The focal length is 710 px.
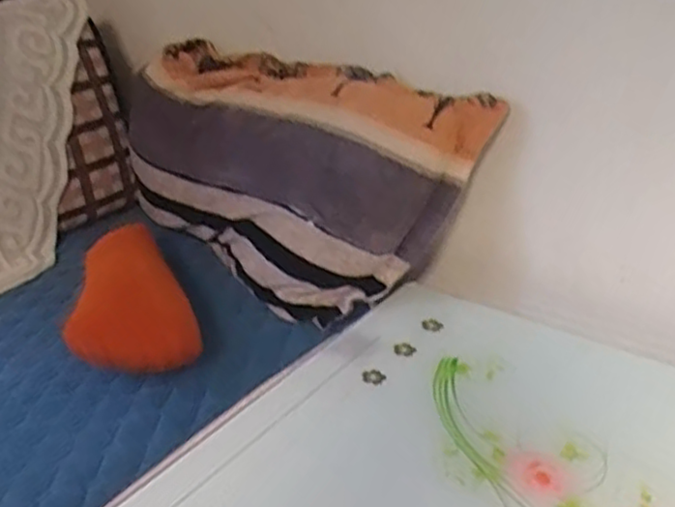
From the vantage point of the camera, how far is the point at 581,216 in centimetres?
84.8

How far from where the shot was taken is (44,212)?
41.66 inches

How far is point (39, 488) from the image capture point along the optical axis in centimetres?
67.4

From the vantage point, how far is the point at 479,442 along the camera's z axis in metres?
0.689

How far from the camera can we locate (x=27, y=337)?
2.973ft

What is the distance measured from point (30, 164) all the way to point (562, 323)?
2.527 ft

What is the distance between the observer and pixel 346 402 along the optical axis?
74.6 centimetres

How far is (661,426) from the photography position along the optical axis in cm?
68.5

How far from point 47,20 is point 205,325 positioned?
548 millimetres

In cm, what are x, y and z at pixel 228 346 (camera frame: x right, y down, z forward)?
(-12.9, 11.1, 84.7)

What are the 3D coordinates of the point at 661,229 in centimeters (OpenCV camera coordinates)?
(35.7, -2.6, 78.5)

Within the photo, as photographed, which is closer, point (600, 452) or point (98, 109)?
point (600, 452)

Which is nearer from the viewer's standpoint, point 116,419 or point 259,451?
point 259,451

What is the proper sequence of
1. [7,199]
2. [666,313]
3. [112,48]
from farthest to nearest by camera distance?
[112,48]
[7,199]
[666,313]

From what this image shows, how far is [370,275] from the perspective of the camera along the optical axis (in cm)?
89.5

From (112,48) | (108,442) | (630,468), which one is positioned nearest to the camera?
(630,468)

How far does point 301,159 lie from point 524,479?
1.448 feet

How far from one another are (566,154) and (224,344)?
0.468m

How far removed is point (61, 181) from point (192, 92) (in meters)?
0.253

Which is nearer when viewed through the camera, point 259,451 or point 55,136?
point 259,451

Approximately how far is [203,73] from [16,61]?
0.880ft

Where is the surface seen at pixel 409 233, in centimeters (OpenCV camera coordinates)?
(8.8, -2.4, 87.0)

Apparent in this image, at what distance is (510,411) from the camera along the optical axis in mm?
724
